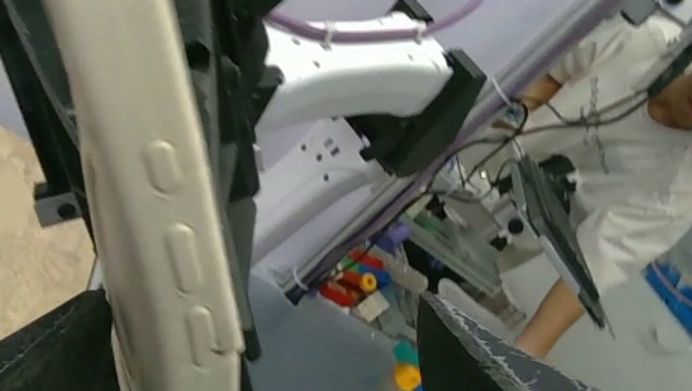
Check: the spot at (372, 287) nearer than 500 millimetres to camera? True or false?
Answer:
False
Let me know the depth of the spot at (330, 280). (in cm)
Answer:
The camera is 103.1 centimetres from the spot at (330, 280).
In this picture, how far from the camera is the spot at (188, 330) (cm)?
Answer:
Its depth is about 9.3 centimetres.
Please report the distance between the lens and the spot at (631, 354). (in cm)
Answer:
Looks like 259.7 centimetres.
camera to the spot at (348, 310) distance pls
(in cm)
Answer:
The camera is 104.6 centimetres from the spot at (348, 310).
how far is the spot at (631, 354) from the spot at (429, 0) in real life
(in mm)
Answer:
Roughly 2253 millimetres.
